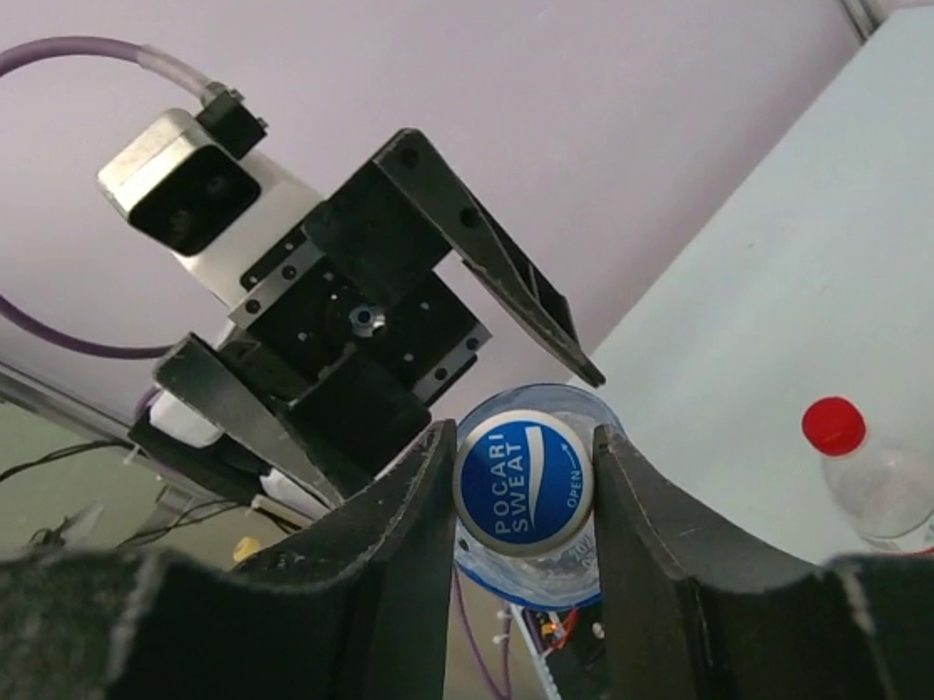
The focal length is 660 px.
Which way does the small bottle @ (887, 489) travel if it's shoved outward, away from the photo's middle, right or left?
Answer: Right.
To tow the red cap @ (832, 426) closer to the centre of the photo, which side of it should the rope be tied to, right or left?
Answer: Left.
